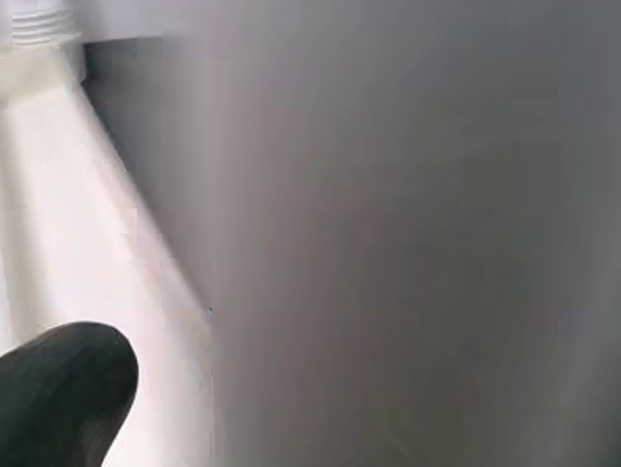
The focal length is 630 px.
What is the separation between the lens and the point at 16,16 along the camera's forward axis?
1.641 feet

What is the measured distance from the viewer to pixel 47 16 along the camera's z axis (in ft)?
1.652

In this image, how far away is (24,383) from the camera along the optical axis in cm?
7.1

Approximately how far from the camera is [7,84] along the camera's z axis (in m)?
0.449

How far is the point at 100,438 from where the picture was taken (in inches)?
3.12

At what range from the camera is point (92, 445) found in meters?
0.077

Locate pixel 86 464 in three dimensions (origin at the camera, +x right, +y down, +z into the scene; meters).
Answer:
(-0.028, 0.029, 0.074)

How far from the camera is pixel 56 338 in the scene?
8.7 cm

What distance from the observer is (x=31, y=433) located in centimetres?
6.4

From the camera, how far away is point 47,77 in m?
0.472
